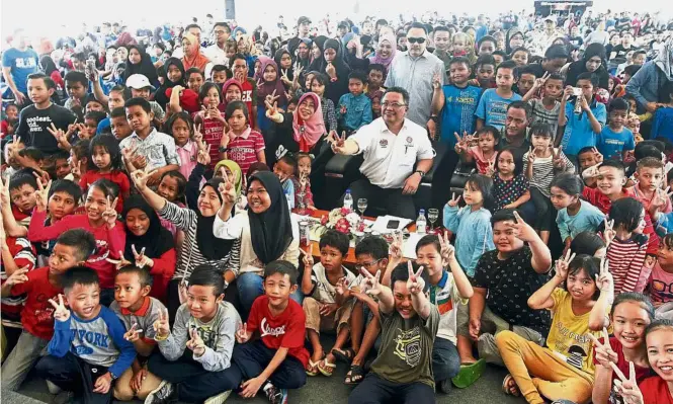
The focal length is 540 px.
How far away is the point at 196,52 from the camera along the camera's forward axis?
621 centimetres

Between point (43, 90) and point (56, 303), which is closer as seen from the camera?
point (56, 303)

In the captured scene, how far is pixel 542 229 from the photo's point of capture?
383 cm

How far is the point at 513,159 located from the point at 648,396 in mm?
2096

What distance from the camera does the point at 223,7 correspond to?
15648 mm

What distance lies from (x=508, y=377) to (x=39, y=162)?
12.4ft

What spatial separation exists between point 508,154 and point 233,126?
2.19 metres

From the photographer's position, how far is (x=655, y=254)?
317 centimetres

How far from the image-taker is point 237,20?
15133 millimetres

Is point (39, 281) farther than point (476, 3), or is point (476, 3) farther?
point (476, 3)

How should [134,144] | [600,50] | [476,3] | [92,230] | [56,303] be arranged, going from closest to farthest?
[56,303], [92,230], [134,144], [600,50], [476,3]

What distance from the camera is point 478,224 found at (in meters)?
3.47

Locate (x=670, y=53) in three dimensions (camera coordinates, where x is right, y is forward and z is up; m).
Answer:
(3.54, 5.67, 1.57)

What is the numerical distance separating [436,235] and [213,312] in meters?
1.38

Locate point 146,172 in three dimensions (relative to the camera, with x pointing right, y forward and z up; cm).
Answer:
(-120, 338, 19)

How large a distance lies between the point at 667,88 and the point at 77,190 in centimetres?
573

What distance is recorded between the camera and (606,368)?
2.38m

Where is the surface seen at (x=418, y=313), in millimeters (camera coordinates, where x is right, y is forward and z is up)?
(414, 2703, -562)

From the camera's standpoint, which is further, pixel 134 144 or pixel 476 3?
pixel 476 3

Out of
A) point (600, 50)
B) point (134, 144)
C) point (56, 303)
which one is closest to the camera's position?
point (56, 303)

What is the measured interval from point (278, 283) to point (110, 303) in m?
0.98

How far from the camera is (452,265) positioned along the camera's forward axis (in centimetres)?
286

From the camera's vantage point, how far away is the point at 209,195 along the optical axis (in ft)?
10.8
